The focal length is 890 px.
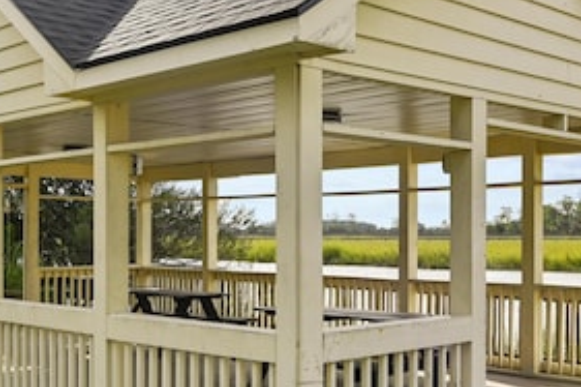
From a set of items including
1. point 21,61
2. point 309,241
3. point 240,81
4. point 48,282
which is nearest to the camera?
point 309,241

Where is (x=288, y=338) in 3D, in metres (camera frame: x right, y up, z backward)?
(-0.01, -0.71, -4.51)

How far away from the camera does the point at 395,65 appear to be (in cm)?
491

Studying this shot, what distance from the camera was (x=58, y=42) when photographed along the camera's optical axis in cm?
579

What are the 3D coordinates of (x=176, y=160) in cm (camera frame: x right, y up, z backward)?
(-153, 46, -1196)

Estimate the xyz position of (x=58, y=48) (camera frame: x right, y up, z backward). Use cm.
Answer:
(-150, 94, -571)

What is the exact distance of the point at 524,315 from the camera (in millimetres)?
9220

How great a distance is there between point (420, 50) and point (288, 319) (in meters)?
1.73

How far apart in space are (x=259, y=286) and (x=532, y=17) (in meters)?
6.76

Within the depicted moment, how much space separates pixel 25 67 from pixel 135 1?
3.82 ft

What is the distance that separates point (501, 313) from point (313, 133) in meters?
5.78

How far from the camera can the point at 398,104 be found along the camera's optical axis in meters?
6.94

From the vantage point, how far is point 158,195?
18.0 meters

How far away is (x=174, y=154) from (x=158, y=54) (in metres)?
6.29

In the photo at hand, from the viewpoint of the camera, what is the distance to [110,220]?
578 cm

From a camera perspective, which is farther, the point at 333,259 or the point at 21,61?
the point at 333,259

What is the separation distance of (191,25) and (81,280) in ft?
27.7

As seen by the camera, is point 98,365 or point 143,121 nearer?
point 98,365

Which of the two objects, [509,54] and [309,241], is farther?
[509,54]

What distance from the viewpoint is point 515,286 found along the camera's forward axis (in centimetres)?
944

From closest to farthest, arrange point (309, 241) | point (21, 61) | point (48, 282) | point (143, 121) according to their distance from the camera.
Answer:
point (309, 241), point (21, 61), point (143, 121), point (48, 282)

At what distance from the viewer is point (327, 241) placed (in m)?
34.2

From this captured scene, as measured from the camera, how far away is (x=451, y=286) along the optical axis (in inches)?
216
